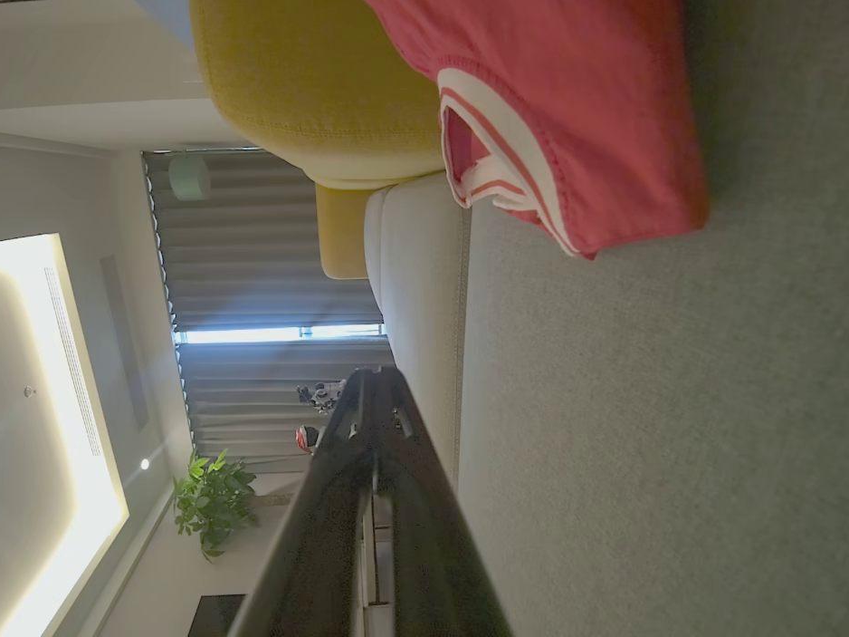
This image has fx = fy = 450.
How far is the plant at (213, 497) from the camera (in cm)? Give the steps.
True span ≈ 71.9 cm
Opposite edges: (177, 526), (246, 472)
Span in pixels = √((246 − 177)² + (526 − 472)²) = 88 px
Distance = focal length × true span / span in pixels = 450 × 71.9 / 88 = 367.7 cm
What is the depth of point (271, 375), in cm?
417.9
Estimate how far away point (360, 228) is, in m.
2.906
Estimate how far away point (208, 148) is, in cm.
338.7
